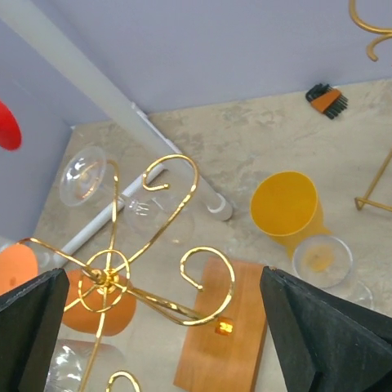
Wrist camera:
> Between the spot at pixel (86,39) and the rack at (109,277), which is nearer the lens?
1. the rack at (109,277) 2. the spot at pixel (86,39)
1. the rack at (109,277)
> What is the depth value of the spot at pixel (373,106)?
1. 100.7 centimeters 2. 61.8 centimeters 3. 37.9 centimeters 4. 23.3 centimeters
2. 61.8 centimeters
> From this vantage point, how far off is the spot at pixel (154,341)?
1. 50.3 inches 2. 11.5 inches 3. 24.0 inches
3. 24.0 inches
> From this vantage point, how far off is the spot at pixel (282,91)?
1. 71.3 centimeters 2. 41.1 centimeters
1. 71.3 centimeters
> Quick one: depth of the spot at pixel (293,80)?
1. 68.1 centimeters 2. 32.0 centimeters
1. 68.1 centimeters
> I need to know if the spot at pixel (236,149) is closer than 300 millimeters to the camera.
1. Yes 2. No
2. No
